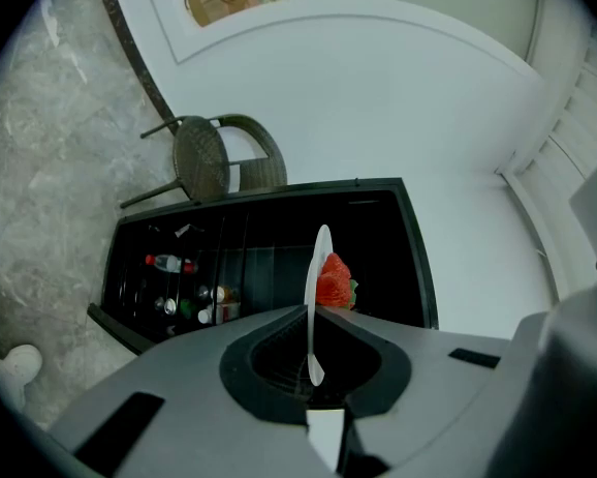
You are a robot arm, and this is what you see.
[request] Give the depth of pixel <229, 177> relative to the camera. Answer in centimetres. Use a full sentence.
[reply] Seen from the camera, pixel <229, 177> lies at a depth of 80.4 cm.
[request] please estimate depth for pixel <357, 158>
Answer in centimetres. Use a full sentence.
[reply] Pixel <357, 158> appears at a camera distance of 91.1 cm.
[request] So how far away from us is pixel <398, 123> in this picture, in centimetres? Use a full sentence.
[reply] The range from the camera to pixel <398, 123> is 66.3 cm.
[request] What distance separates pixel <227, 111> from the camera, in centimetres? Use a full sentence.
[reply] The distance between the lens and pixel <227, 111> is 64.1 cm.
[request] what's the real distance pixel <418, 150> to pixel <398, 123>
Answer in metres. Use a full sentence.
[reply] A string stretched from pixel <418, 150> to pixel <398, 123> would measure 0.285 m.
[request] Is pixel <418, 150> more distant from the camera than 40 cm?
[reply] yes
